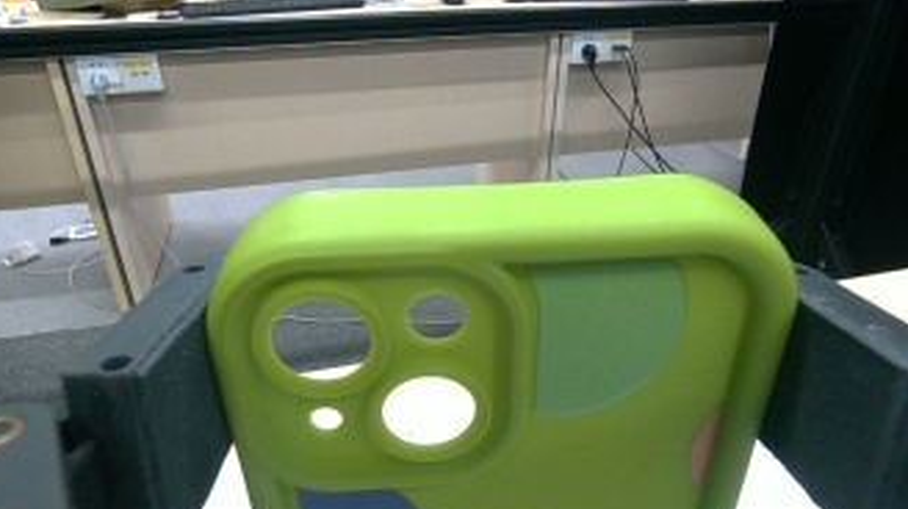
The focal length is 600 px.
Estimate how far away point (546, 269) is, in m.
0.073
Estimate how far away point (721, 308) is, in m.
0.077
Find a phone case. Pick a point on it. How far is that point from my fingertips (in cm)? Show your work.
Where the fingertips would meet: at (485, 281), depth ≈ 11.4 cm
Phone case: at (521, 441), depth ≈ 8.2 cm
Ahead = object depth − fingertip depth = 8.2 − 11.4 = -3.2 cm
Right of the fingertips ≈ 0.2 cm
Down from the fingertips ≈ 2.0 cm
Total distance = √(ahead² + right² + down²) = √((-3.2)² + 0.2² + 2.0²) = 3.8 cm
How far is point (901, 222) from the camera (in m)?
1.289
